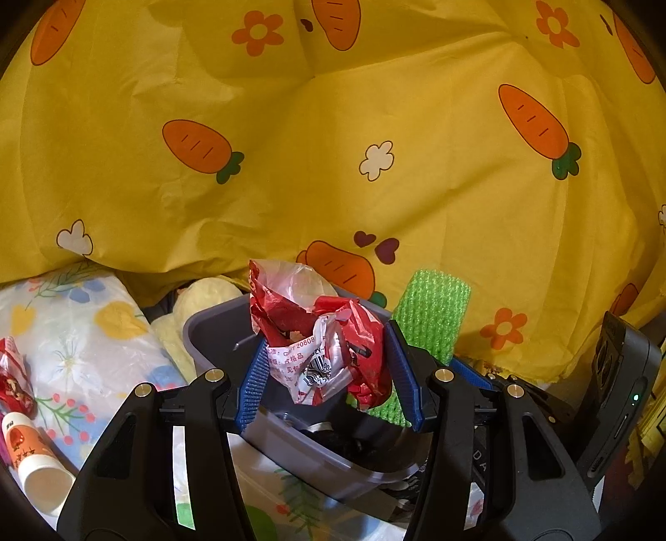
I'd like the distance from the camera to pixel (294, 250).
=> 48.1 cm.
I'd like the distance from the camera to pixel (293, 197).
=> 47.0 cm.
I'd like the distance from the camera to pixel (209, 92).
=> 30.1 cm.
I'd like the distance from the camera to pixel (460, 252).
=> 36.2 cm.
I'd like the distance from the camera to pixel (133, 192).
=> 29.4 cm.
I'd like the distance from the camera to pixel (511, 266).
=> 31.8 cm.
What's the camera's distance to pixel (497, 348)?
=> 35.7 cm.
